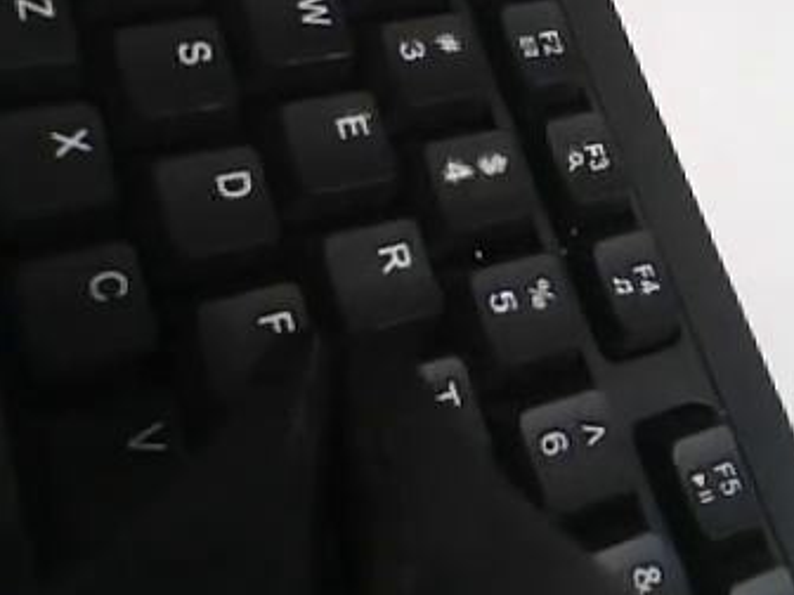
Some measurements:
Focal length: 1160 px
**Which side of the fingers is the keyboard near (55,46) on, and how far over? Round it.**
Close to 0.03 m to the left.

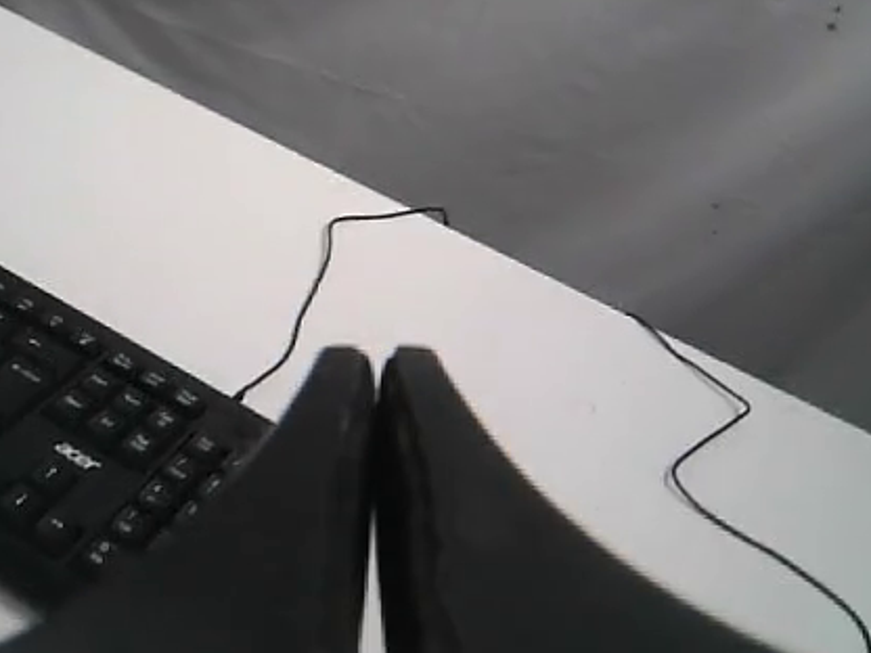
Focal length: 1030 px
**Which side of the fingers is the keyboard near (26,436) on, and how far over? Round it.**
Close to 0.15 m to the left.

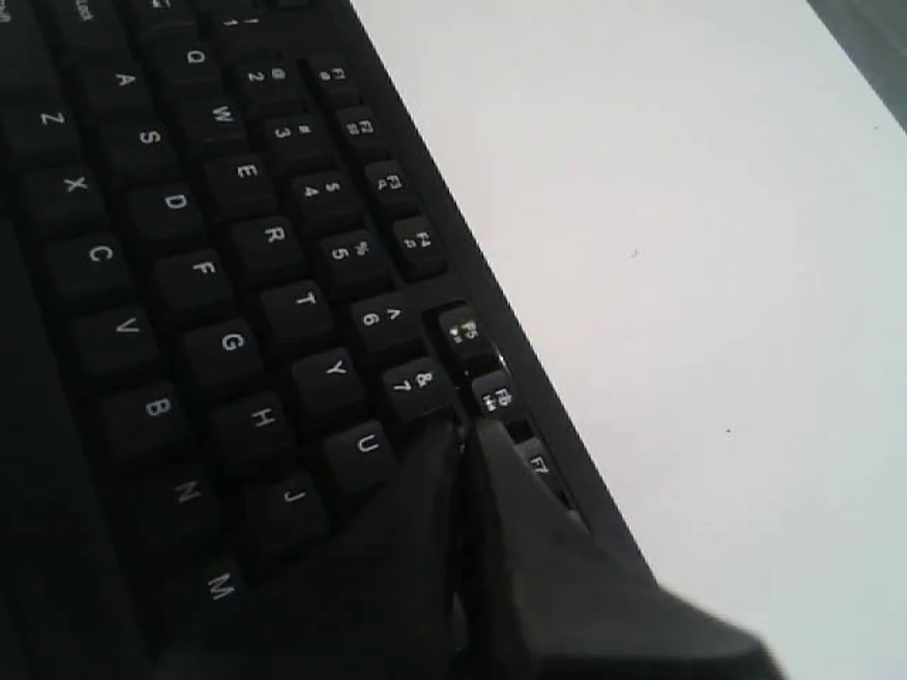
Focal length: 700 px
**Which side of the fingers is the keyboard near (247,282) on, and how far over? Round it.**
Close to 0.05 m to the left.

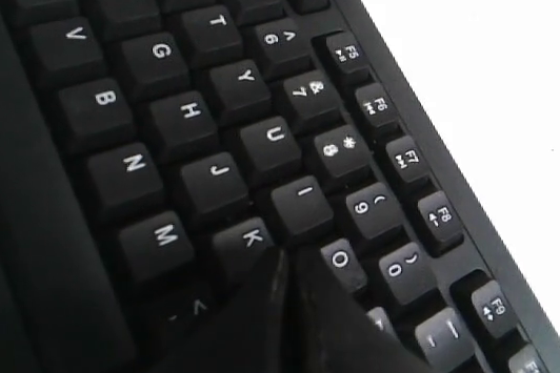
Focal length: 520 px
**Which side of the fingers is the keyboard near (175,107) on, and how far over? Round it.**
Close to 0.03 m to the left.

